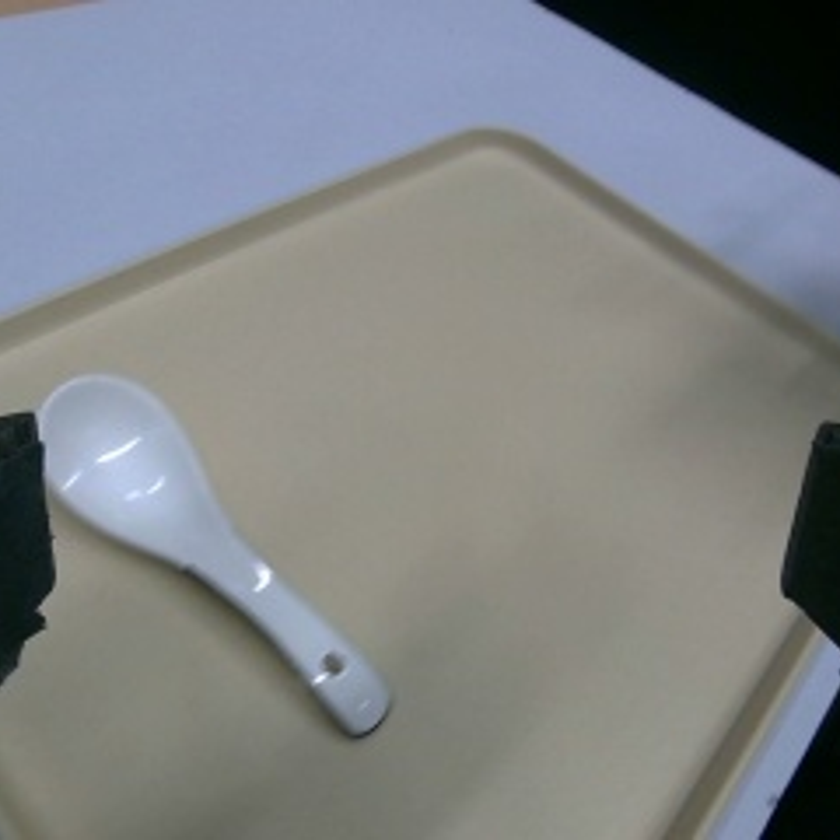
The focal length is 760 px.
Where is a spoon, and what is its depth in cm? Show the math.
Pixel: (127, 477)
Edges: (54, 393), (380, 720)
Size in pixels = sqrt((380 - 54)^2 + (720 - 393)^2) = 462 px
True size ≈ 13.7 cm
Distance = focal length * true size / size in pixels = 760 * 13.7 / 462 = 22.5 cm
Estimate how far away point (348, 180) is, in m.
0.361
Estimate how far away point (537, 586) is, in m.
0.252
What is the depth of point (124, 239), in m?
0.323
